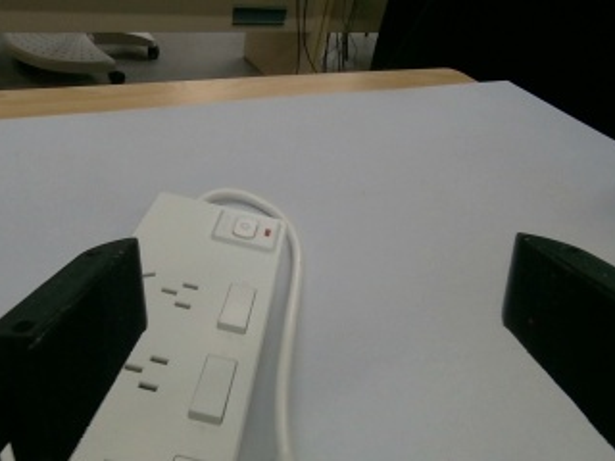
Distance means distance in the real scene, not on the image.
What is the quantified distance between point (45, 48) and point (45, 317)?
1938 mm

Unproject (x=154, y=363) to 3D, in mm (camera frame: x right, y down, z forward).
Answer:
(-67, 58, 177)

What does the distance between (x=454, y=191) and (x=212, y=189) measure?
0.715ft

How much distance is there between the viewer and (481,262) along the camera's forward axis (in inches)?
12.56

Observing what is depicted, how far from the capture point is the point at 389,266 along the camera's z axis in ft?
0.962

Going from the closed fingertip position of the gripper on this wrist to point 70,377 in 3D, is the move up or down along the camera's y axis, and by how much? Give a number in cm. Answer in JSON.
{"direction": "down", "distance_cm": 1.7}

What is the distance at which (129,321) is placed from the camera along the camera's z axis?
0.089 meters

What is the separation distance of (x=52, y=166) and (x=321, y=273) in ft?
0.693

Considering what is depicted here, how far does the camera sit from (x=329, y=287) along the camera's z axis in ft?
0.876

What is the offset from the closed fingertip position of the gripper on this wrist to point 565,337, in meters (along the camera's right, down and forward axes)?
(0.046, 0.012, -0.033)

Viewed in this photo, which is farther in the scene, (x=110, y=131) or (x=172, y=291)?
(x=110, y=131)

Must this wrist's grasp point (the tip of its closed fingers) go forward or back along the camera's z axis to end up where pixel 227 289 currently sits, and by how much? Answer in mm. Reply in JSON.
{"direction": "forward", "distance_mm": 103}

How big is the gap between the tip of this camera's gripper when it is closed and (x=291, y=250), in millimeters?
166

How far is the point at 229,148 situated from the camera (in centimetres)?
36.1

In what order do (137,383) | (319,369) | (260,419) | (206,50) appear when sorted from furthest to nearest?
(206,50)
(319,369)
(260,419)
(137,383)

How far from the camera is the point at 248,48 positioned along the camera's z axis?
2122mm

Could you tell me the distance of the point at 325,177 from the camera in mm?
359

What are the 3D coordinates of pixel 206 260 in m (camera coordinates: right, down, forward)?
(-0.056, 0.017, 0.228)

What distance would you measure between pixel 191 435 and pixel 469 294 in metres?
0.206

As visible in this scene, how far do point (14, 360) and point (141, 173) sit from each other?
0.273 m

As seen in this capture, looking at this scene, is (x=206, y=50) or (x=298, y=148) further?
(x=206, y=50)

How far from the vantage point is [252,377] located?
18.5 centimetres

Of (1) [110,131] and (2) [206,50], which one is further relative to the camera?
(2) [206,50]

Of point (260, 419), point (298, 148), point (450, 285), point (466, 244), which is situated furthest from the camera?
point (298, 148)

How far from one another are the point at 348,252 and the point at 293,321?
83 mm

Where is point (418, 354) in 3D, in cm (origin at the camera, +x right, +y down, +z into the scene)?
(6.3, 7.1, 24.4)

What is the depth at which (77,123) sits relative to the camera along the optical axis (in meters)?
0.340
